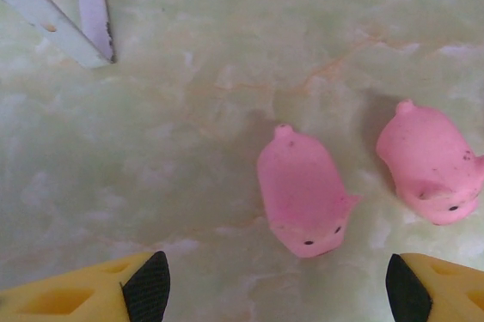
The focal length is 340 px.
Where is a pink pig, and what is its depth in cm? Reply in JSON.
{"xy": [438, 173], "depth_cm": 12.0}
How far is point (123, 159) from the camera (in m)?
0.143
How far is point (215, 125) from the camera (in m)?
0.147
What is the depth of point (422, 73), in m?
0.155
